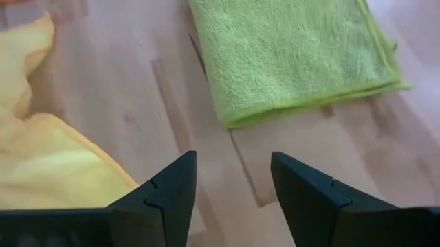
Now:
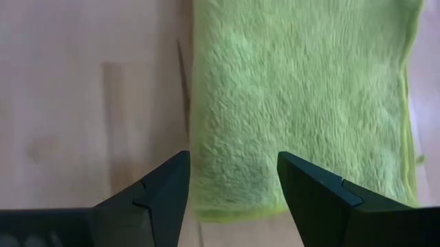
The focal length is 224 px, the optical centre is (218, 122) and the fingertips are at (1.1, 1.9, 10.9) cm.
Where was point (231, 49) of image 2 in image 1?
[217, 21]
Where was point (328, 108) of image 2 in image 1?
[299, 35]
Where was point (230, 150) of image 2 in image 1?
[231, 75]
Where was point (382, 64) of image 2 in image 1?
out of view
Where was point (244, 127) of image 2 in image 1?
[237, 61]
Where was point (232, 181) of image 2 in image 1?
[236, 91]
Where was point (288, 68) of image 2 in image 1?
[261, 21]
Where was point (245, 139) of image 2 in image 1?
[239, 67]
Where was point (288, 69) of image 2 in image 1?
[261, 22]
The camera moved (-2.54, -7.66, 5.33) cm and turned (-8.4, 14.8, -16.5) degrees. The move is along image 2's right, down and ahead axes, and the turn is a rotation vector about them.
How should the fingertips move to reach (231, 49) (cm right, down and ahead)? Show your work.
Match in image 1: (217, 21)
Lens distortion: small
Without the rotation = (217, 21) rotated by (8.4, -14.8, 16.5) degrees = (193, -28)
Parallax in y = -28 - 49 = -77 px
Pixels from centre = -28 - 122 = -150 px
Depth = (focal length · move down - pixels from centre · move ahead) / parallax = (224 · (-7.66) - (-150) · 5.33) / (-77) = (-1715.84 - (-799.5)) / (-77) = -916.34 / (-77) = 11.9 cm
Right of the camera = (x - centre x) · depth / focal length = (231 - 218) · 11.9 / 224 = 0.7 cm
Down from the camera = (y - centre y) · depth / focal length = (49 - 122) · 11.9 / 224 = -3.9 cm
From the fingertips = (right, down, depth) - fingertips = (0.7, -3.9, 11.9) - (1.1, 1.9, 10.9) = (-0.4, -5.8, 1.0) cm
Between the fingers? no
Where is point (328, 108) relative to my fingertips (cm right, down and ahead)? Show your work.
Match in image 1: (299, 35)
Lens distortion: small
Without the rotation = (299, 35) rotated by (8.4, -14.8, 16.5) degrees = (267, 22)
Parallax in y = 22 - 108 = -86 px
Pixels from centre = 22 - 122 = -100 px
Depth = (focal length · move down - pixels from centre · move ahead) / parallax = (224 · (-7.66) - (-100) · 5.33) / (-86) = (-1715.84 - (-533)) / (-86) = -1182.84 / (-86) = 13.8 cm
Right of the camera = (x - centre x) · depth / focal length = (328 - 218) · 13.8 / 224 = 6.8 cm
Down from the camera = (y - centre y) · depth / focal length = (108 - 122) · 13.8 / 224 = -0.9 cm
From the fingertips = (right, down, depth) - fingertips = (6.8, -0.9, 13.8) - (1.1, 1.9, 10.9) = (5.7, -2.8, 2.9) cm
Between the fingers? no
